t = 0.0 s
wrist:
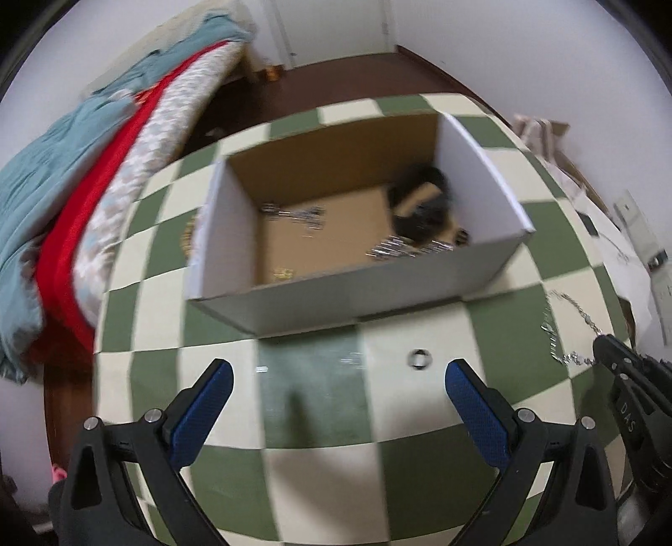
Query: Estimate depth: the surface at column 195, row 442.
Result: 6.7 cm
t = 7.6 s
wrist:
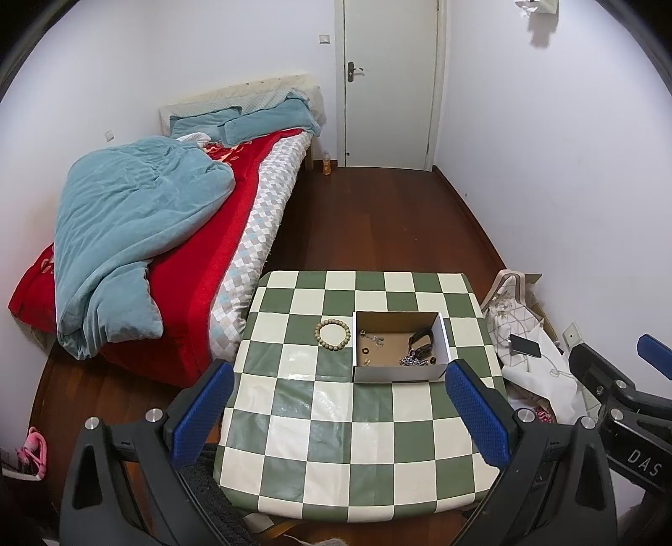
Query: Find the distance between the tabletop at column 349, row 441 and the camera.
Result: 39.1 cm
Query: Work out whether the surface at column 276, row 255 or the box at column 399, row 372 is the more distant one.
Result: The surface at column 276, row 255
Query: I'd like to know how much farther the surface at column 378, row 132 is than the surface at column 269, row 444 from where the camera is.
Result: 163.7 cm
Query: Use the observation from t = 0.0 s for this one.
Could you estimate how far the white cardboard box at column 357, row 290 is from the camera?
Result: 13.1 cm
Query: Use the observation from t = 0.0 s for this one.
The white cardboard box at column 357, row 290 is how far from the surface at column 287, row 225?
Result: 11.2 cm
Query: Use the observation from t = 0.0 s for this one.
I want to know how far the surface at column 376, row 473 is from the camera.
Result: 12.8 cm
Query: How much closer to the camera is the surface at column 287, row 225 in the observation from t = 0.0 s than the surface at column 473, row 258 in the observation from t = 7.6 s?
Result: 118.4 cm
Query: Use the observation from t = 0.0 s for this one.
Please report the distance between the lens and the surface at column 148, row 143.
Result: 40.2 cm
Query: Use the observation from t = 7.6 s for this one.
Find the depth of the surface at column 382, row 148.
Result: 213.6 cm
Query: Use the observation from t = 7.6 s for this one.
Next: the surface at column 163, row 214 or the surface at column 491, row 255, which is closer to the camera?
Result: The surface at column 163, row 214
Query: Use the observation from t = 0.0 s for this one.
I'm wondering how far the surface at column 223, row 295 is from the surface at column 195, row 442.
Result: 7.0 cm
